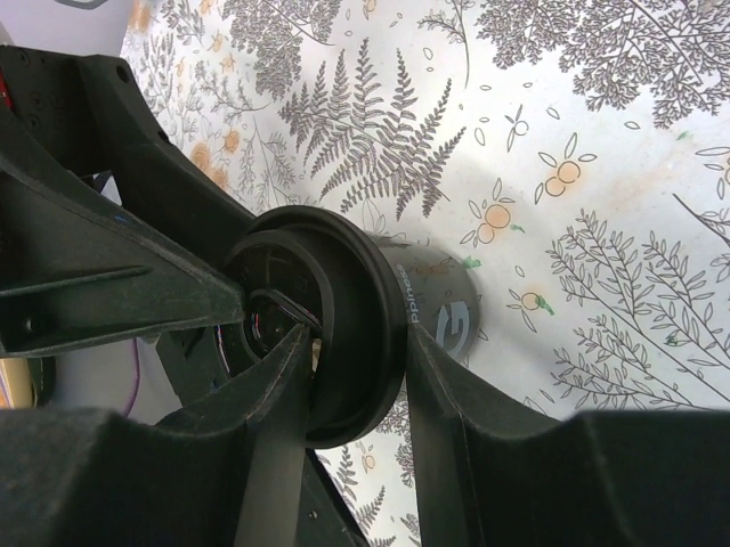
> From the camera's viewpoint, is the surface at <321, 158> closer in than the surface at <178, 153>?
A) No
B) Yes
A)
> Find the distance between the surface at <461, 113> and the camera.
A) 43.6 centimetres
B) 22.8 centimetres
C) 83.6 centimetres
B)
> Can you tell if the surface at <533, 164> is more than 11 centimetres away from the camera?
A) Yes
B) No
A)
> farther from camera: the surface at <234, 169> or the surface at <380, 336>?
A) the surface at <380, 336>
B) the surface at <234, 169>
B)
